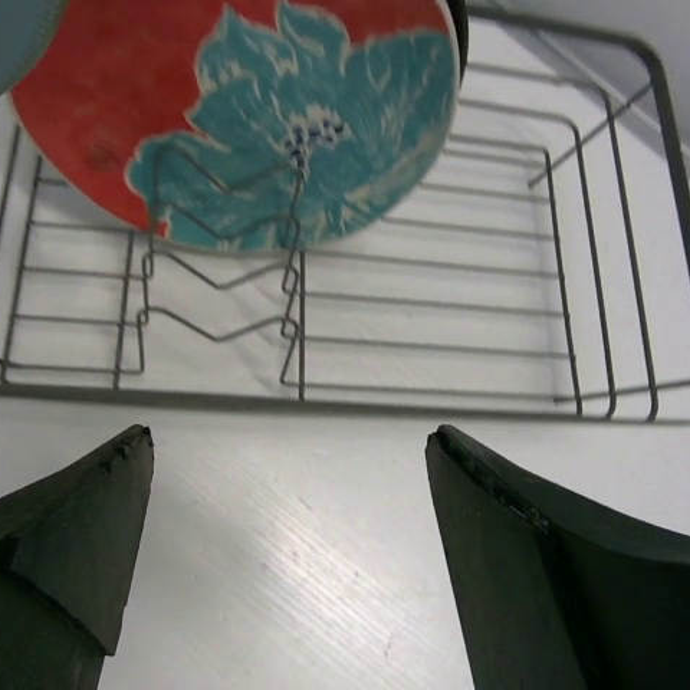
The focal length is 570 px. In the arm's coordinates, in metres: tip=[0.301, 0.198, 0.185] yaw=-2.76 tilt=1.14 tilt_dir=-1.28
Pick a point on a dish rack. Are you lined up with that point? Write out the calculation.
Dish rack: pixel (534, 286)
Spot straight below the gripper: (233, 484)
Gap right in the image ≈ 0.218 m
Gap up in the image ≈ 0.140 m
Image right, in the arm's axes = (cos(yaw), sin(yaw)) = (cos(-2.76), sin(-2.76)) = (-0.928, -0.372)
Image up, in the arm's axes = (-sin(yaw), cos(yaw)) = (0.372, -0.928)
Move = gap right × image right + gap up × image up = 0.218 × (-0.928, -0.372) + 0.140 × (0.372, -0.928) = (-0.150, -0.211) m
New position = tip + move = (0.301, 0.198) + (-0.150, -0.211) = (0.151, -0.013) m
Length of the move = √((-0.150)² + (-0.211)²) = 0.259 m
Lined up (within 0.02 m)? 0.259 ≥ 0.02, so no
